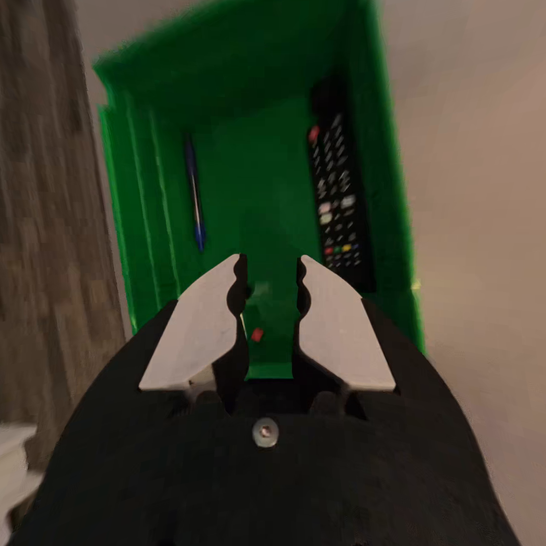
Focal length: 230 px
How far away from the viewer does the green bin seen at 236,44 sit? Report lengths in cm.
approx. 18.1 cm
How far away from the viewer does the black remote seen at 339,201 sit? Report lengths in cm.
approx. 21.3 cm
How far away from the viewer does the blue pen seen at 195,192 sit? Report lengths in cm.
approx. 26.5 cm
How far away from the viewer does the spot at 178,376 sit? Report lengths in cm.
approx. 6.4 cm
